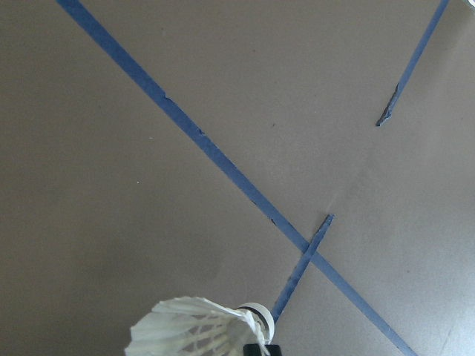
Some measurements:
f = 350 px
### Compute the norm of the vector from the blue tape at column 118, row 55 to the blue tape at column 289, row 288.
approximately 21.4 cm

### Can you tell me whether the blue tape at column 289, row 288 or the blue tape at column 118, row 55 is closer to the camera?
the blue tape at column 118, row 55

